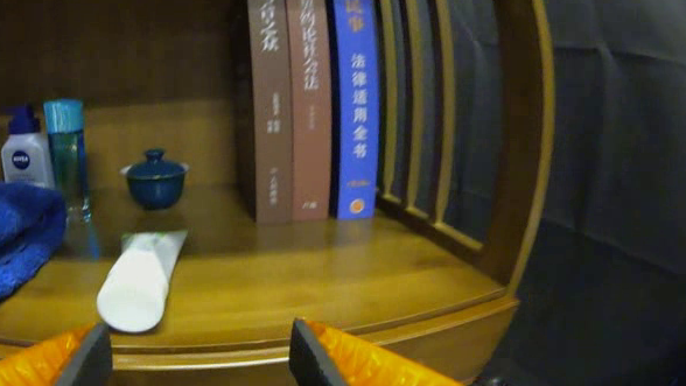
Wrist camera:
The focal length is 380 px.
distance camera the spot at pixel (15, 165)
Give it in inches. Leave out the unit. 11.5
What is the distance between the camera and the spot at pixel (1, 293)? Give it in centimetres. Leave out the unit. 15.5
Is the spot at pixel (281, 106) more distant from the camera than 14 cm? Yes.
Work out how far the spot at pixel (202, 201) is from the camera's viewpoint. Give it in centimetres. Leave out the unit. 41.1
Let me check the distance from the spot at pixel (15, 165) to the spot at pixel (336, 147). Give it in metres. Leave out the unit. 0.341
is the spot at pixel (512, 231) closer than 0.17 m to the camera No.
